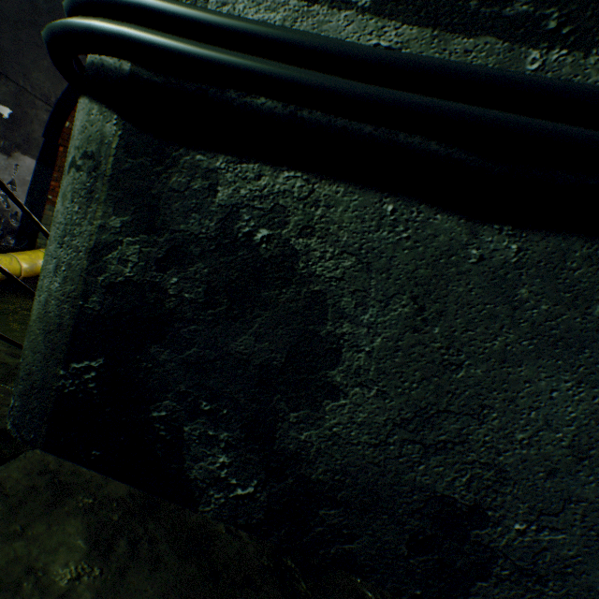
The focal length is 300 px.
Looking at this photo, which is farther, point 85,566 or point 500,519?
point 500,519

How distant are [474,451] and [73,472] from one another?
1.00 meters

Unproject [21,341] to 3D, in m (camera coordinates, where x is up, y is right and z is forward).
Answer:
(-0.49, -3.26, 3.52)

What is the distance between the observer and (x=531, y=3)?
63 centimetres

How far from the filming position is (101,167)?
0.77 meters

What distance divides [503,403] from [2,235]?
7261mm

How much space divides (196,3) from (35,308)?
0.89 m

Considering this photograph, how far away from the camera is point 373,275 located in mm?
706

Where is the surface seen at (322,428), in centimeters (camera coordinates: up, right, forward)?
(-32, 6, 74)

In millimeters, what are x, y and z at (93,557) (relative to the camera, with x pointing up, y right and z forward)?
(-520, -417, 604)

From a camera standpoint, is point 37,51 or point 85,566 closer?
point 85,566

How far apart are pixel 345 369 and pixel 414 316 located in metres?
0.20

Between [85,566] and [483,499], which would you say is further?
[483,499]

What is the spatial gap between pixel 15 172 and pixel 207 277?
6.58 m

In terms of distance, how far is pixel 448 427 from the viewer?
2.27 ft

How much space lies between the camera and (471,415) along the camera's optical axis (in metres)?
0.68

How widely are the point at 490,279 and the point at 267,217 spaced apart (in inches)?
21.0

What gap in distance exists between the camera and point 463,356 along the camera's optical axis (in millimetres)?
684

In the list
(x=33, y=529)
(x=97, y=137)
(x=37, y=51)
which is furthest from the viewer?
(x=37, y=51)

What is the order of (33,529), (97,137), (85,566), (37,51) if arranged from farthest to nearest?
1. (37,51)
2. (97,137)
3. (33,529)
4. (85,566)

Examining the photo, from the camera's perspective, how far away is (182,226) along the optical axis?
0.75m

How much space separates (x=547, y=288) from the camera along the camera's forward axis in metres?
0.65

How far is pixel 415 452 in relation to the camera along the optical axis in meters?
0.71
